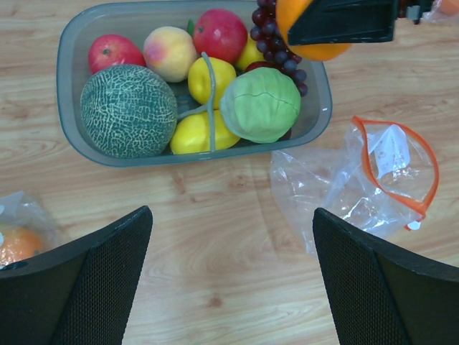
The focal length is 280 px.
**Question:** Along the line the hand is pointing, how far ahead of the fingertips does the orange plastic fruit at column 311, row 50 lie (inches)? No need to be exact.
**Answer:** 6 in.

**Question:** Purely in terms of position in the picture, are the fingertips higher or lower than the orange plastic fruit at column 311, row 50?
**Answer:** Lower.

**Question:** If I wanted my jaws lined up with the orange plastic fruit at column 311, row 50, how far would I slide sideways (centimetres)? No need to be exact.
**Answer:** Right: 7 cm.

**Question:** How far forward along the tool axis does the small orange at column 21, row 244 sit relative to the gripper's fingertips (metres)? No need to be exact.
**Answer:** 0.06 m.

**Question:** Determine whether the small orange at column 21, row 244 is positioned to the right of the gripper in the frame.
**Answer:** No.

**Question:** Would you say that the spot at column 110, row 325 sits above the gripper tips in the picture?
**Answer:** No.

